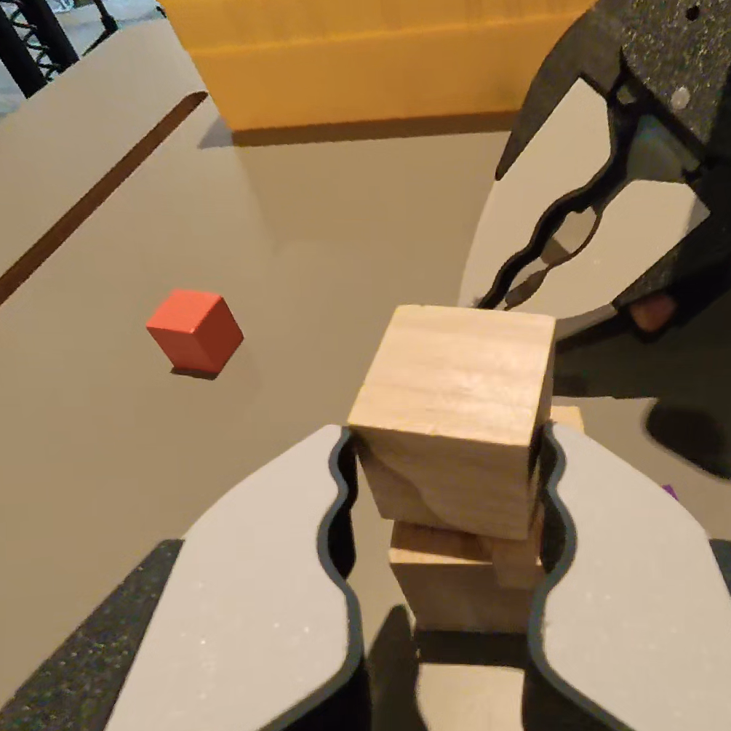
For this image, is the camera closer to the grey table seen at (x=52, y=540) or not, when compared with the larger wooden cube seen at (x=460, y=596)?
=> No
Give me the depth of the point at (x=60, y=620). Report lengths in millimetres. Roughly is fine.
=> 212mm
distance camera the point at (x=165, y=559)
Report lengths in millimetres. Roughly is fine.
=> 90mm
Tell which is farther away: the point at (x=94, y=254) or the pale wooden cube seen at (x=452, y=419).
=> The point at (x=94, y=254)
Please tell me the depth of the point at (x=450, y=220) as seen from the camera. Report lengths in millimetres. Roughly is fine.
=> 333mm
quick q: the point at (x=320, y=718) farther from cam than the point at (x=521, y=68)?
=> No
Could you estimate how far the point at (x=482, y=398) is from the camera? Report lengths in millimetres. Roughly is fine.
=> 122mm
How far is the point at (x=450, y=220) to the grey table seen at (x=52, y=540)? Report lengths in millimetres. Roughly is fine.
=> 241mm
